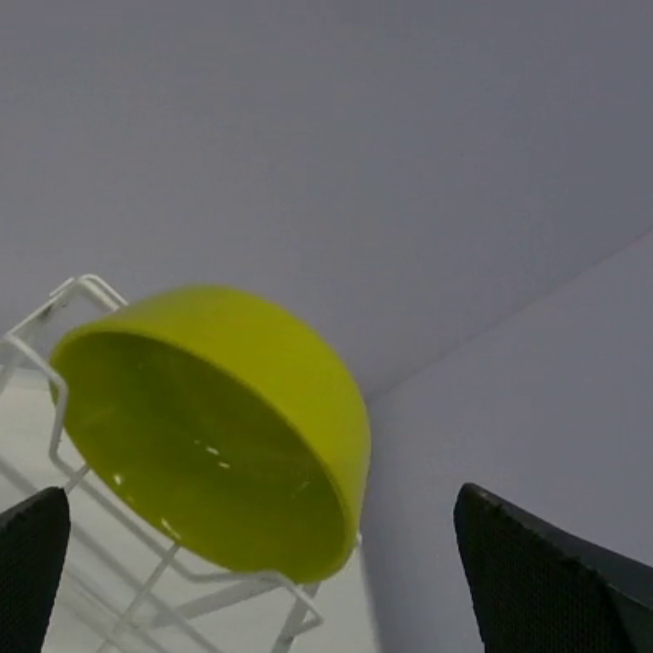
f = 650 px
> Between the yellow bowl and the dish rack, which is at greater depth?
From the camera's viewpoint, the farther of the yellow bowl and the dish rack is the dish rack.
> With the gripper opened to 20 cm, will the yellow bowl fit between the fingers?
yes
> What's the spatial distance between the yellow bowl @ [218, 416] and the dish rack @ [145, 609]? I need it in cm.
A straight line from the yellow bowl @ [218, 416] to the dish rack @ [145, 609] would be 27.4 cm long.
